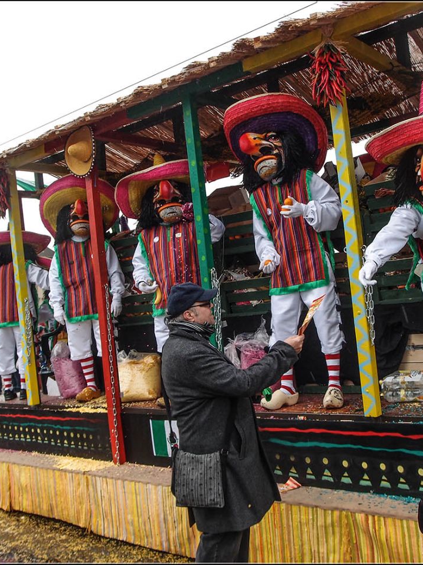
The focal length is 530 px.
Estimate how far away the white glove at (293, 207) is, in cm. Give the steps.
Endpoints: (280, 206), (306, 206)
Actual size ≈ 17.4 cm
Apparent size = 306 - 280 = 26 px
Depth = focal length · actual size / apparent size = 530 · 17.4 / 26 = 354.7 cm
